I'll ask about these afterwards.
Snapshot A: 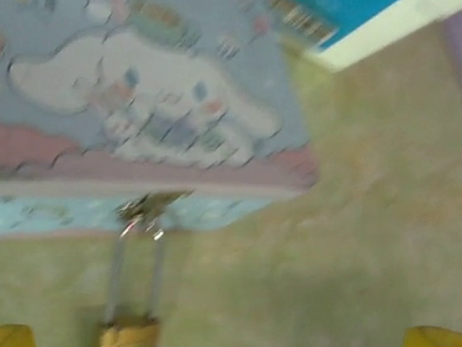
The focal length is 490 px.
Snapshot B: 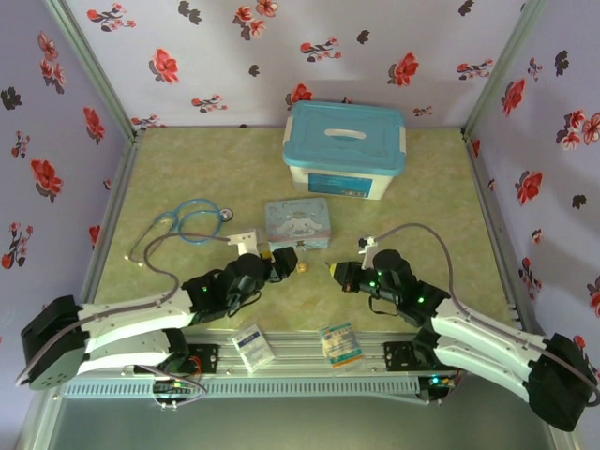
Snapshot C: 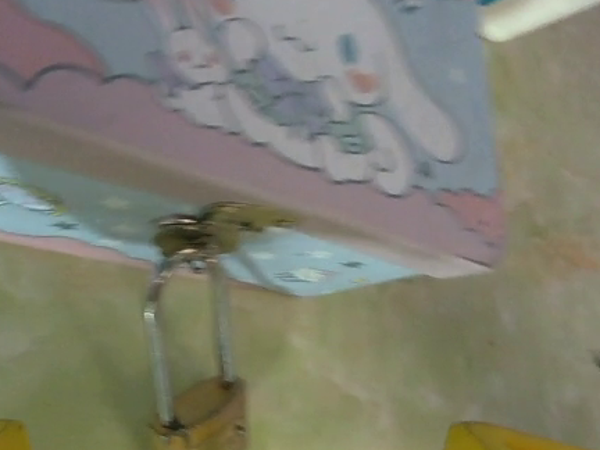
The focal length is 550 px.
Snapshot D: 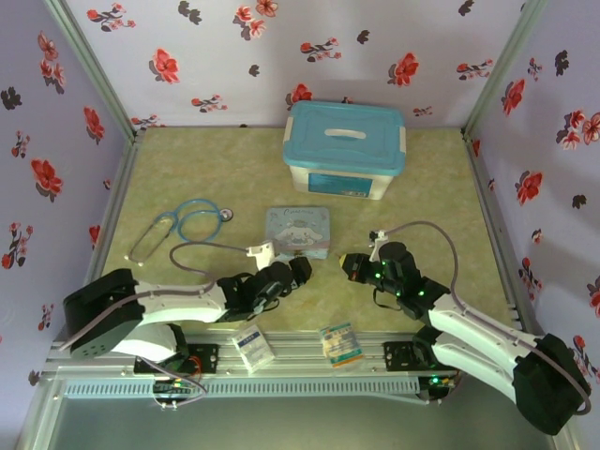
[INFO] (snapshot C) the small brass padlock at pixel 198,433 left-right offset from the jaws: 1.0 cm left
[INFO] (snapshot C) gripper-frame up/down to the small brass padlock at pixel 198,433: 4.4 cm down
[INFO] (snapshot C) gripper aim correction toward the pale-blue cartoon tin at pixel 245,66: 0.1 cm right, 5.1 cm up
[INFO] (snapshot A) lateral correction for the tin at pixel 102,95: left
